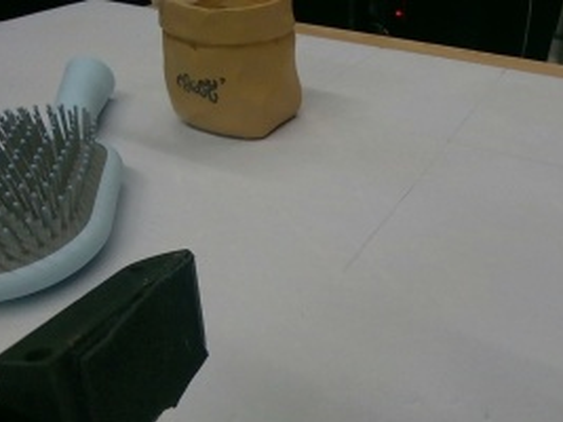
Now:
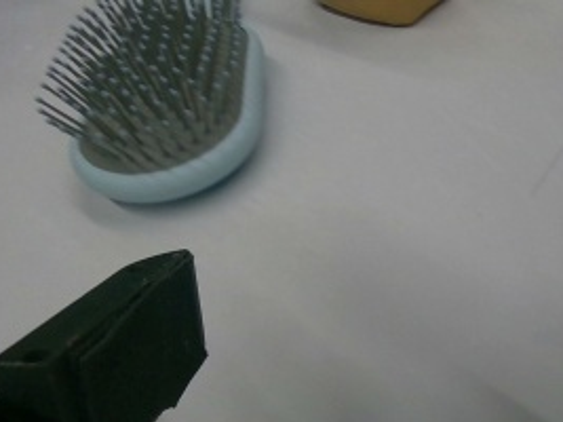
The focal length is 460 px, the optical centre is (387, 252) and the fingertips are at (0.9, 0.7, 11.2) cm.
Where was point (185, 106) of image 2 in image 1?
[32, 215]
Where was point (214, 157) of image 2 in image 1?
[59, 257]
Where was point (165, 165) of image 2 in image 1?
[8, 267]
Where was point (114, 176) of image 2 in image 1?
out of view
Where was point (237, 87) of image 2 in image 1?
[89, 196]
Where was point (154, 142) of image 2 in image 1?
out of view
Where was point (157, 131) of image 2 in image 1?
[2, 238]
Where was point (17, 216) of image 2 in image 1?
out of view
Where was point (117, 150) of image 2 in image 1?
out of view
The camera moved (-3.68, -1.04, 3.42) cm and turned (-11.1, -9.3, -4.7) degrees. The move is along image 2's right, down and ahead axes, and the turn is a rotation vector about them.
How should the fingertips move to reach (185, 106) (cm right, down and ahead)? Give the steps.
Match in image 1: (32, 215)
Lens distortion: small
Corrected for the turn = (32, 215) rotated by (11.1, 9.3, 4.7) degrees = (135, 107)
Parallax in x = 135 − 185 = -50 px
Pixels from centre = 135 − 387 = -252 px
Depth = (focal length × move right − pixels from centre × move ahead) ÷ parallax = (460 × (-3.68) − (-252) × 3.42) ÷ (-50) = (-1692.8 − (-861.84)) ÷ (-50) = -830.96 ÷ (-50) = 16.6 cm
Right of the camera = (x − centre x) × depth ÷ focal length = (185 − 387) × 16.6 ÷ 460 = -7.3 cm
Down from the camera = (y − centre y) × depth ÷ focal length = (106 − 252) × 16.6 ÷ 460 = -5.3 cm
From the fingertips = (right, down, depth) − fingertips = (-7.3, -5.3, 16.6) − (0.9, 0.7, 11.2) = (-8.2, -6.0, 5.4) cm
Is that point where the fingertips would close? no
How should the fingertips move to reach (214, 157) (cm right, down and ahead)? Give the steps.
Match in image 1: (59, 257)
Lens distortion: small
Corrected for the turn = (59, 257) rotated by (11.1, 9.3, 4.7) degrees = (159, 148)
Parallax in x = 159 − 214 = -55 px
Pixels from centre = 159 − 387 = -228 px
Depth = (focal length × move right − pixels from centre × move ahead) ÷ parallax = (460 × (-3.68) − (-228) × 3.42) ÷ (-55) = (-1692.8 − (-779.76)) ÷ (-55) = -913.04 ÷ (-55) = 16.6 cm
Right of the camera = (x − centre x) × depth ÷ focal length = (214 − 387) × 16.6 ÷ 460 = -6.2 cm
Down from the camera = (y − centre y) × depth ÷ focal length = (157 − 252) × 16.6 ÷ 460 = -3.4 cm
From the fingertips = (right, down, depth) − fingertips = (-6.2, -3.4, 16.6) − (0.9, 0.7, 11.2) = (-7.1, -4.1, 5.4) cm
Is that point where the fingertips would close? no
